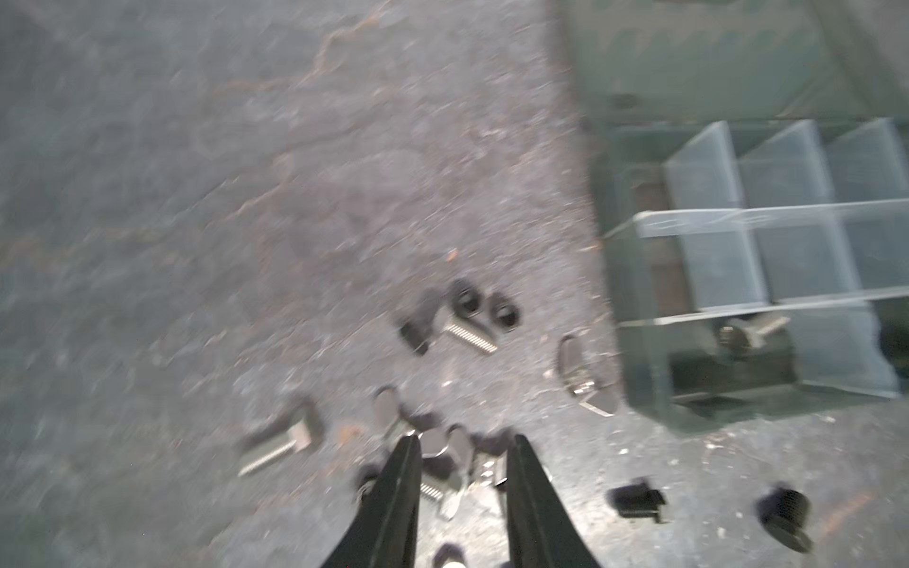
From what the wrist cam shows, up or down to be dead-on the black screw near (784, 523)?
down

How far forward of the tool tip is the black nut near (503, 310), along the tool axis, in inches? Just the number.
6

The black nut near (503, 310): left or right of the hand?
right

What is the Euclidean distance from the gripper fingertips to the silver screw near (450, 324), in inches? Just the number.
5

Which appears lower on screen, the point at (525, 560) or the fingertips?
the point at (525, 560)

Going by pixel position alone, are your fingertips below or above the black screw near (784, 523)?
above

